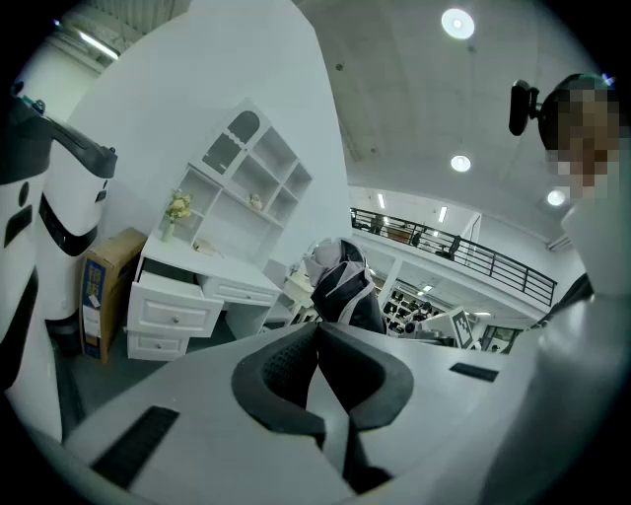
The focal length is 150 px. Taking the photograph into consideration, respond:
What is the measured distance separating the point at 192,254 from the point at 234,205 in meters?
0.677

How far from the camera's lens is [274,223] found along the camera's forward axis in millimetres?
1498

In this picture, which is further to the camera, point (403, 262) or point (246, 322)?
point (403, 262)

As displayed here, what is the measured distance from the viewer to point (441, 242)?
4202 millimetres

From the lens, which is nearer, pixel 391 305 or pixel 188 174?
pixel 188 174

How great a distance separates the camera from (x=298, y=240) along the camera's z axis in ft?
7.142

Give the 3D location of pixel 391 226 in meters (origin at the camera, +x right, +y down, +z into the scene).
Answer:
(2.810, -0.956, 5.199)

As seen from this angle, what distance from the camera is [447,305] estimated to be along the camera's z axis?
14.226 feet

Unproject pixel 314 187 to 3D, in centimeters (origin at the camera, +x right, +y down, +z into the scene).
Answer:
(-4.2, -92.5, 205.1)

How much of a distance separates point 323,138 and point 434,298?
20.074ft

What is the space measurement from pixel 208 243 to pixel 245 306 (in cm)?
83.2

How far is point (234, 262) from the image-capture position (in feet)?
4.282

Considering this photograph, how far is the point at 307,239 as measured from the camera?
231.0cm

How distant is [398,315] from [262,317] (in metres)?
4.501

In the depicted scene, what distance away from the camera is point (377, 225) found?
5478 millimetres

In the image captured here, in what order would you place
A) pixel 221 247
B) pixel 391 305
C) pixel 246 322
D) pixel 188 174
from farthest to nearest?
1. pixel 391 305
2. pixel 246 322
3. pixel 221 247
4. pixel 188 174

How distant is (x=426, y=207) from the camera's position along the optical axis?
4.568 meters

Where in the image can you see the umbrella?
(343, 286)
